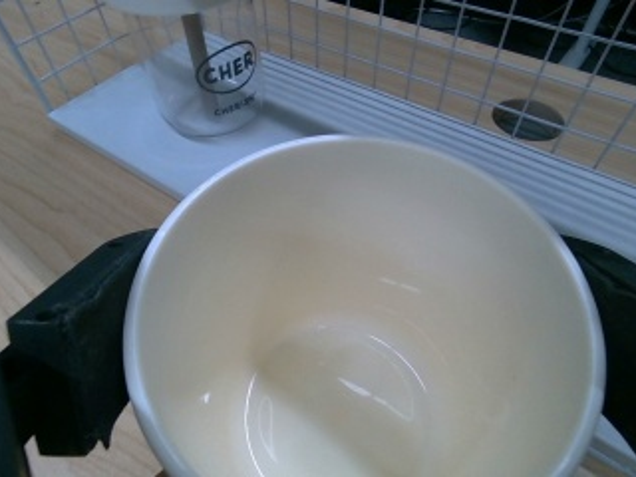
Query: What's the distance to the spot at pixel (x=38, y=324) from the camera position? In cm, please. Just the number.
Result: 6.1
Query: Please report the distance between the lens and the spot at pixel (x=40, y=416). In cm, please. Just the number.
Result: 6.6
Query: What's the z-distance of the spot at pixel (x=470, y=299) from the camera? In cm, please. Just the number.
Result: 10.0
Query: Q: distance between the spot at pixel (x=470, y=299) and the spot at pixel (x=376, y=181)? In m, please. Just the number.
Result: 0.035
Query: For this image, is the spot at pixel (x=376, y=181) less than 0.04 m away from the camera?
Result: nope
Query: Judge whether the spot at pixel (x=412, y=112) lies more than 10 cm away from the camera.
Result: yep
